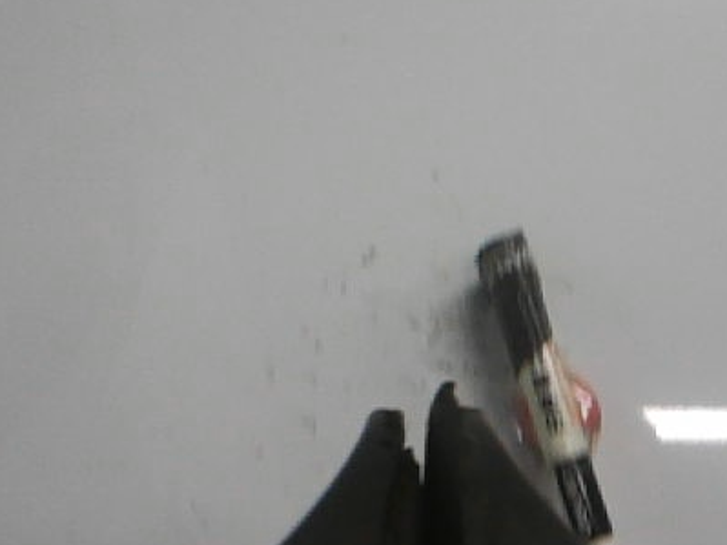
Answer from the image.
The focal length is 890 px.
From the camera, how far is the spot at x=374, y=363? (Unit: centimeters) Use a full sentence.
The camera is separated from the spot at x=374, y=363 by 35.2 cm.
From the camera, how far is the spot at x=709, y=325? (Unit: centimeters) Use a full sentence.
The camera is separated from the spot at x=709, y=325 by 34.3 cm.
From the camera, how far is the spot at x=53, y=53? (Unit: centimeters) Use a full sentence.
The camera is separated from the spot at x=53, y=53 by 39.1 cm.
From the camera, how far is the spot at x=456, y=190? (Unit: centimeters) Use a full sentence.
The camera is separated from the spot at x=456, y=190 by 36.4 cm.
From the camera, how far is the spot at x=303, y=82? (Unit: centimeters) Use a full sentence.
The camera is separated from the spot at x=303, y=82 by 38.0 cm.
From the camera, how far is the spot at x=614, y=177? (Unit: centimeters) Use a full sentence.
The camera is separated from the spot at x=614, y=177 by 35.9 cm.
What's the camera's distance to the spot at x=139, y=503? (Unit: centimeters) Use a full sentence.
The camera sees the spot at x=139, y=503 at a depth of 34.9 cm.
